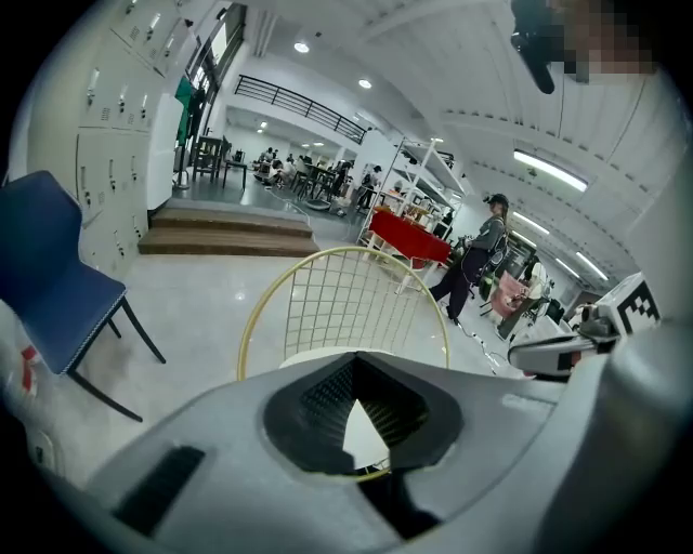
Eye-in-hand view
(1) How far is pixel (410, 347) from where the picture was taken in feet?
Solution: Approximately 4.0 ft.
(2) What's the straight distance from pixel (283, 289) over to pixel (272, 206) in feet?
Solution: Approximately 4.6 ft.
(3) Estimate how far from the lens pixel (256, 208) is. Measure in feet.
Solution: Approximately 5.7 ft.
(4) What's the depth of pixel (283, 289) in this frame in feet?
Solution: Approximately 4.0 ft.
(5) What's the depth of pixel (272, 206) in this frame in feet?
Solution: Approximately 6.5 ft.
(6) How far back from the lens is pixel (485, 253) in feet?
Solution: Approximately 5.0 ft.
